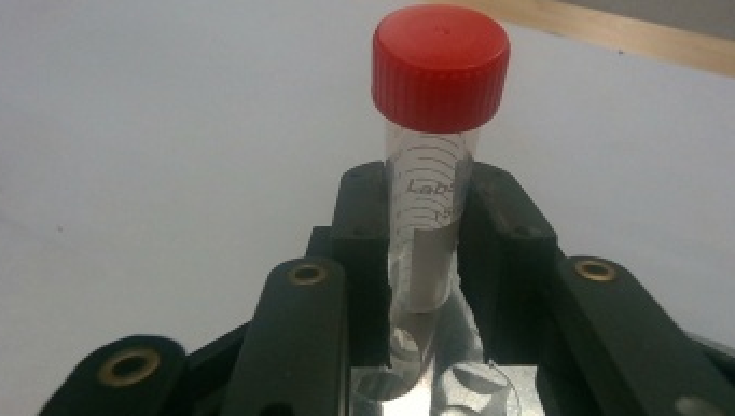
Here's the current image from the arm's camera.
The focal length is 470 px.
Q1. does the spot at pixel (259, 350) sit further than 8 centimeters away from the lens
Answer in JSON.
A1. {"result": false}

Q2. Of the metal rack at (466, 399) and the red cap at (440, 67), is the latter farther from the camera? Answer in JSON.
A2. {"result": false}

Q3. what is distance of the spot at pixel (287, 100) to the camera
[cm] Answer in JSON.
A3. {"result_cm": 29}

